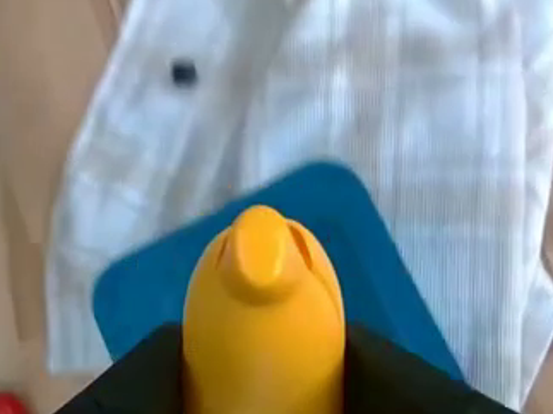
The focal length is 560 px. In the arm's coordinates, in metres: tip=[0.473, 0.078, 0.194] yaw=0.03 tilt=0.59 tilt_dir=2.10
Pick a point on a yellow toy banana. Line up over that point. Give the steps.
Yellow toy banana: pixel (261, 378)
Where the gripper would land: (267, 346)
Offset right in the picture: about 0.004 m
Offset up in the picture: about -0.004 m
Picture right, in the arm's axes = (cos(yaw), sin(yaw)) = (cos(0.03), sin(0.03)) = (1.000, 0.030)
Picture up, in the arm's axes = (-sin(yaw), cos(yaw)) = (-0.030, 1.000)
Move = offset right * picture right + offset up * picture up = 0.004 * (1.000, 0.030) + (-0.004) * (-0.030, 1.000) = (0.004, -0.004) m
New position = tip + move = (0.473, 0.078) + (0.004, -0.004) = (0.477, 0.074) m
Length of the move = sqrt(0.004^2 + (-0.004)^2) = 0.006 m
Lined up to begin with (within 0.02 m)? 0.006 < 0.02, so yes
